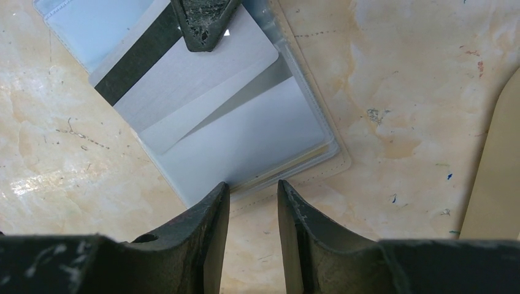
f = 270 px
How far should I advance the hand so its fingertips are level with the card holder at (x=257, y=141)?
0.015 m
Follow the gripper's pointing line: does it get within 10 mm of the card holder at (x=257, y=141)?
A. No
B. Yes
A
